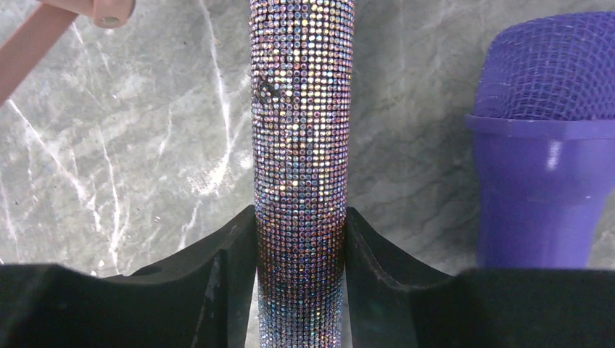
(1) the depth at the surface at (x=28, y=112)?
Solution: It's roughly 18.3 cm from the lens.
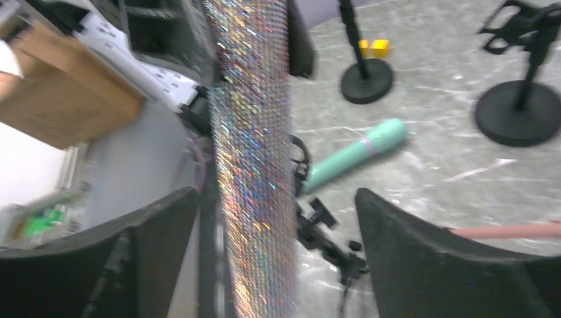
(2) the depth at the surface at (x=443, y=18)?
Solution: It's roughly 58.8 cm from the lens.
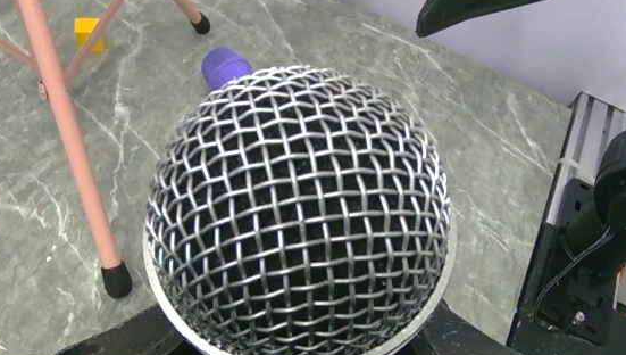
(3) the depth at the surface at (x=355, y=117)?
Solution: It's roughly 8.2 cm from the lens.
